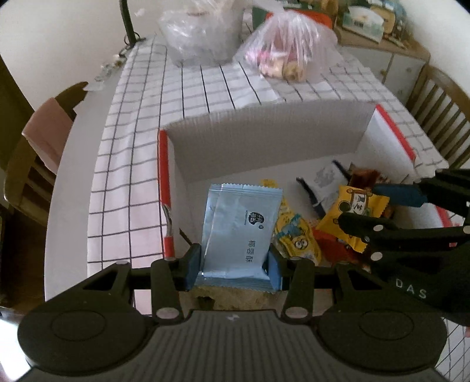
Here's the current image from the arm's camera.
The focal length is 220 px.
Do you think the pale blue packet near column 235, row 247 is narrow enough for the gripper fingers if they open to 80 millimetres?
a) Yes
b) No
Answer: a
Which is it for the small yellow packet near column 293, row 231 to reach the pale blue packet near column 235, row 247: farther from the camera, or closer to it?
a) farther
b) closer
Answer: b
